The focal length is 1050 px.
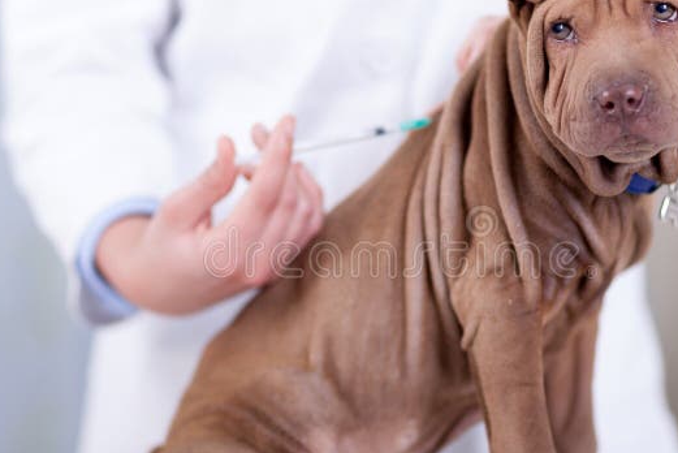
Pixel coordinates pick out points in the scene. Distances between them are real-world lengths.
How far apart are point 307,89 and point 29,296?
6.59 feet

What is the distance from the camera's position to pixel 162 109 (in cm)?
118

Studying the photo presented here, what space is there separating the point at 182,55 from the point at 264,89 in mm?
121

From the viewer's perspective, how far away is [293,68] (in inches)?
42.8

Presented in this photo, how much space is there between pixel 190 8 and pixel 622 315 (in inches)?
22.9

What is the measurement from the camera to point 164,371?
3.88ft

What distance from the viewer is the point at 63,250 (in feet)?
3.78

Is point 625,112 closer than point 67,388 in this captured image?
Yes

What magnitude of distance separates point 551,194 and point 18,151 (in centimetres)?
69

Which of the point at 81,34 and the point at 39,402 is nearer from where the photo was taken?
the point at 81,34

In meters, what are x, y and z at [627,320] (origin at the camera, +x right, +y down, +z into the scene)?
(0.32, 0.11, 1.16)

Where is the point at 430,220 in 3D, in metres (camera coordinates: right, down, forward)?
(0.07, 0.00, 0.83)

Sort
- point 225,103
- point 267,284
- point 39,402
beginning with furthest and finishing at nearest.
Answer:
1. point 39,402
2. point 225,103
3. point 267,284

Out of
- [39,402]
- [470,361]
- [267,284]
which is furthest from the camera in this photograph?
[39,402]

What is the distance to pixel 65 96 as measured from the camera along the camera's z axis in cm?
117

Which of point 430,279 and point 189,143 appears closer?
point 430,279

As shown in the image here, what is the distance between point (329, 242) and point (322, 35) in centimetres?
24

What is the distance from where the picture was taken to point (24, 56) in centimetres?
121

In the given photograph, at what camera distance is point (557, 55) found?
0.67 metres

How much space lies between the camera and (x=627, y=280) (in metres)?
1.14

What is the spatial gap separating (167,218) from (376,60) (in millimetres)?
251

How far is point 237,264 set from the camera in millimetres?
965

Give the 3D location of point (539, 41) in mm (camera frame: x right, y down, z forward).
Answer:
(130, -121, 681)
